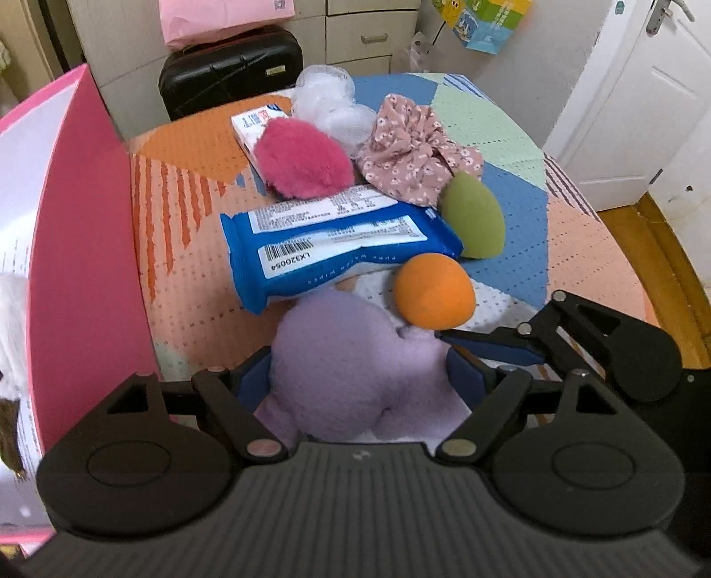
Prompt: How wide do my fingers need to spread to hold the orange sponge located at 433,291?
Response: I'd say 4.3cm.

Prompt: What's the z-distance of the purple plush toy from the camera?
Response: Looks like 13.4cm.

Prompt: I want to know how far the green sponge located at 470,207 is from the camera.
Response: Its depth is about 18.9cm.

